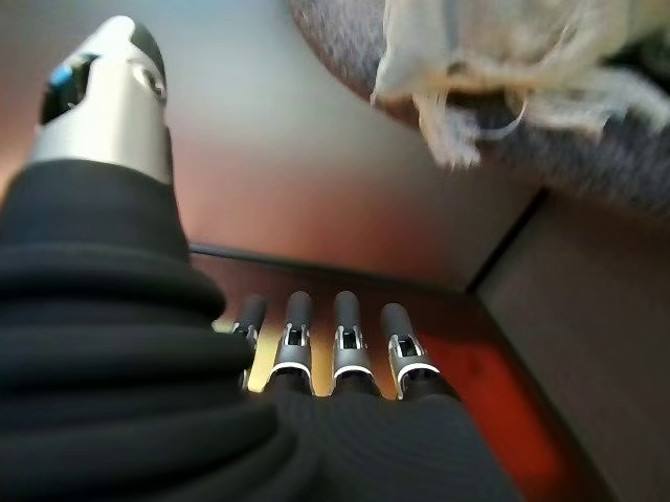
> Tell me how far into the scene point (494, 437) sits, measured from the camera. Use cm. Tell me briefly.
In this image, the depth of point (494, 437) is roughly 68.0 cm.
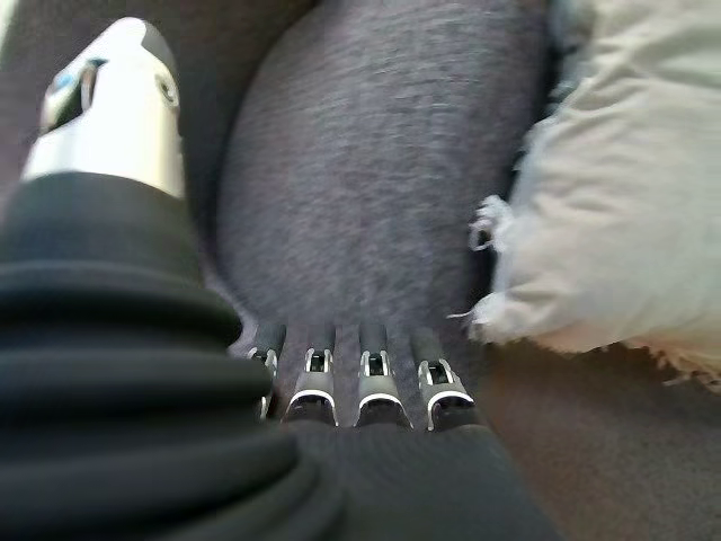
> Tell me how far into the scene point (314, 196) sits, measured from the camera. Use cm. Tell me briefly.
In this image, the depth of point (314, 196) is roughly 42.7 cm.
